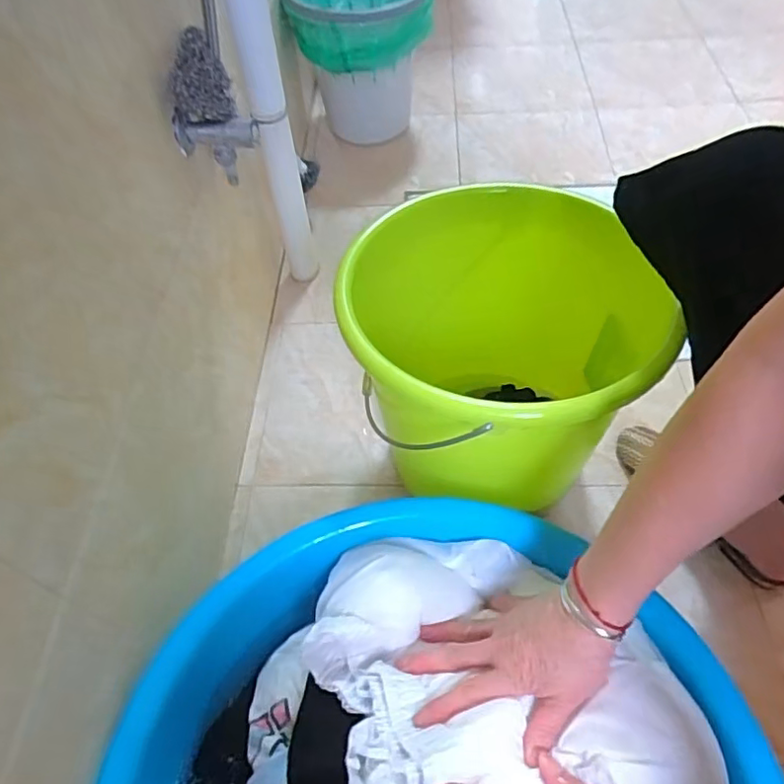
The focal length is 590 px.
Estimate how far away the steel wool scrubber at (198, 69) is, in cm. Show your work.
Opposite edges: (189, 25), (212, 123)
Physical size ≈ 10.2 cm
Size in the image = √((212 − 189)² + (123 − 25)²) = 101 px
Depth = focal length × physical size ÷ size in the image = 590 × 10.2 ÷ 101 = 59.6 cm
